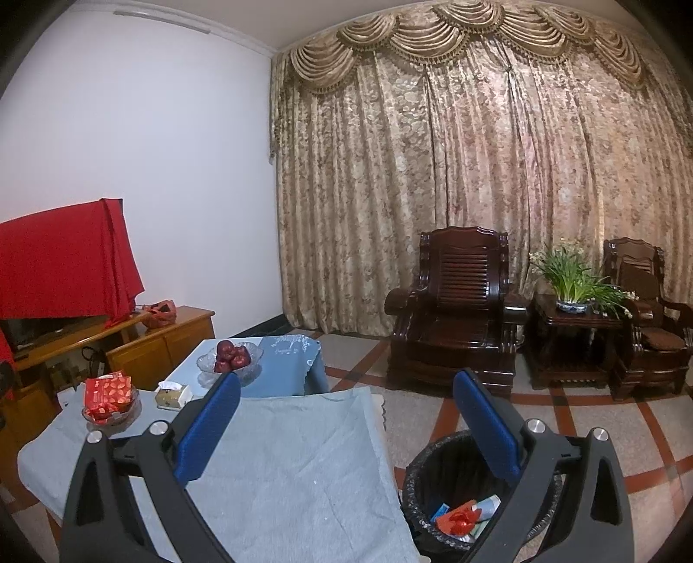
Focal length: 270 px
[INFO] the spot at (344,496) z distance from camera: 16.8 inches
[INFO] the trash bin at (422,470) depth estimate: 17.9 inches
[INFO] farther target (the spot at (168,451), the spot at (339,383)): the spot at (339,383)
[INFO] the spot at (135,356) observed depth: 44.4 inches
[INFO] how much farther the spot at (214,281) is than the spot at (510,339): 33.9 inches
[INFO] the spot at (515,456) z distance from camera: 2.5 inches
[INFO] the spot at (344,496)–the trash bin at (422,470) distance: 6.8 inches
